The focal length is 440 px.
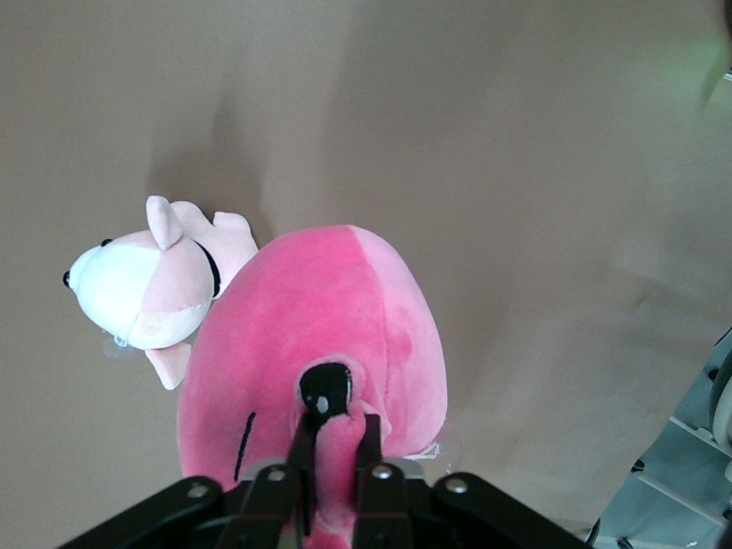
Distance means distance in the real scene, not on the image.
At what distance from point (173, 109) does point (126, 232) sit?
14.8 cm

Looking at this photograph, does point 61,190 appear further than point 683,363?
No

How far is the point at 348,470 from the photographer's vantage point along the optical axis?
0.131m

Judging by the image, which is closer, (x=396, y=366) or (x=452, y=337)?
(x=396, y=366)

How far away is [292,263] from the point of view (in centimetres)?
19.7

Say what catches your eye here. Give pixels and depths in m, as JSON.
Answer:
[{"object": "toy", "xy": [332, 320], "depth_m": 0.175}]

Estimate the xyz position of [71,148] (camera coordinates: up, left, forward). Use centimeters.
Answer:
(13.3, 30.8, 45.5)

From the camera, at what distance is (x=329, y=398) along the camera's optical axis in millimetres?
146

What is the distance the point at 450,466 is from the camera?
0.684 meters

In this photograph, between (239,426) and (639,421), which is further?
(639,421)

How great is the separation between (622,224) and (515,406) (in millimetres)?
297

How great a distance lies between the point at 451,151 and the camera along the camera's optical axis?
0.505 m

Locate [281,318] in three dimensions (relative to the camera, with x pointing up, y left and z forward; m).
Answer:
(-0.017, 0.035, 0.180)

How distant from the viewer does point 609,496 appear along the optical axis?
0.758m

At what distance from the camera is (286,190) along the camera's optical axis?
499 mm

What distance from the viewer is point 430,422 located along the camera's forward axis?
0.189 metres

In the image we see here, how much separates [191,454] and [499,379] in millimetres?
534

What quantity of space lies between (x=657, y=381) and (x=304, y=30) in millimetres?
687
